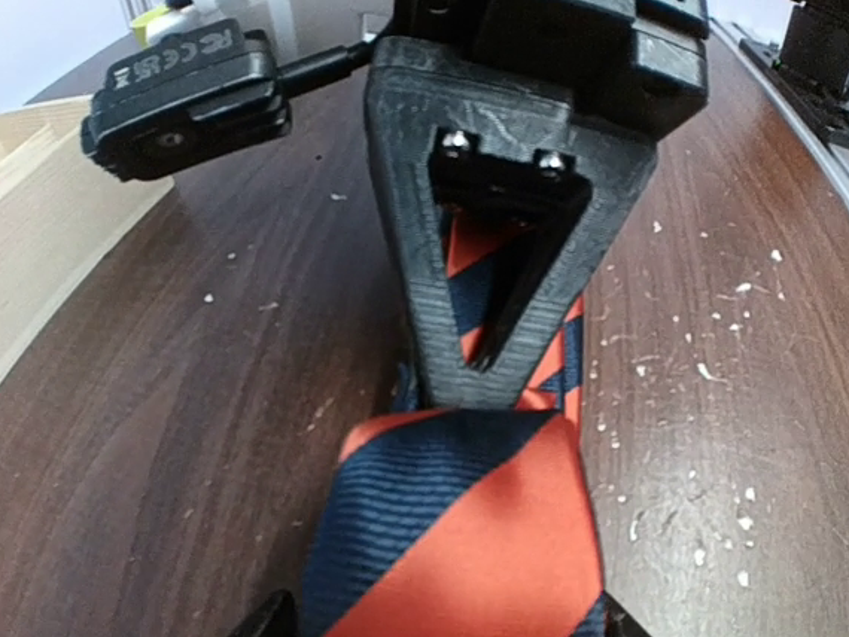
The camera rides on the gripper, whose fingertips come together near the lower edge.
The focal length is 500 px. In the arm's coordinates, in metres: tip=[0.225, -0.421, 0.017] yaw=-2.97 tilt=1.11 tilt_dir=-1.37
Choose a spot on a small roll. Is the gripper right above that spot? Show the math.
Small roll: pixel (450, 569)
Where the gripper would land: (439, 620)
Gap right in the image ≈ 0.003 m
Gap up in the image ≈ -0.001 m
Image right, in the arm's axes = (cos(yaw), sin(yaw)) = (cos(-2.97), sin(-2.97)) = (-0.985, -0.171)
Image up, in the arm's axes = (-sin(yaw), cos(yaw)) = (0.171, -0.985)
Move = gap right × image right + gap up × image up = 0.003 × (-0.985, -0.171) + (-0.001) × (0.171, -0.985) = (-0.003, 0.000) m
Goal = tip + move = (0.225, -0.421) + (-0.003, 0.000) = (0.222, -0.421) m
Length of the move = √((-0.003)² + 0.000²) = 0.003 m
Lined up (within 0.02 m)? 0.003 < 0.02, so yes
